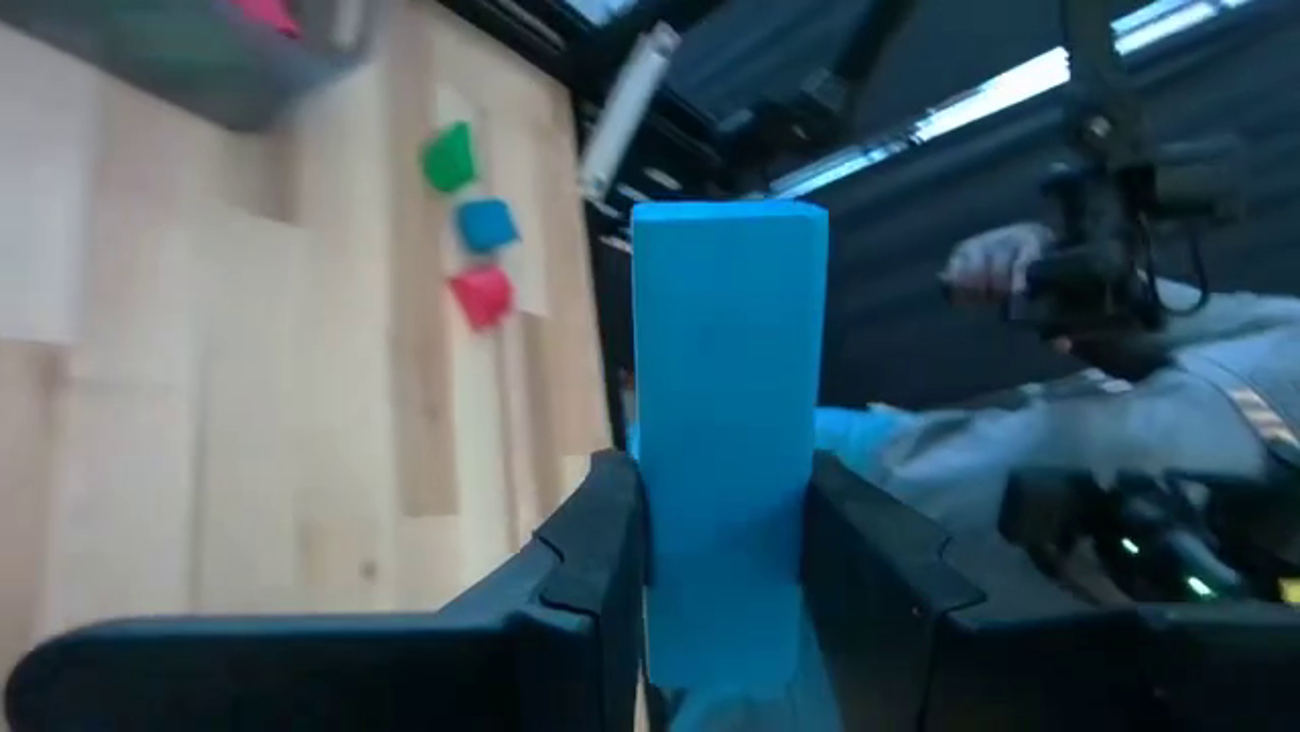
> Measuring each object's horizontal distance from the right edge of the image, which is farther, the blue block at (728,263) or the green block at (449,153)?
The green block
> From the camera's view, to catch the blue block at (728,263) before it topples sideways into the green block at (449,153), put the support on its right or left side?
Left
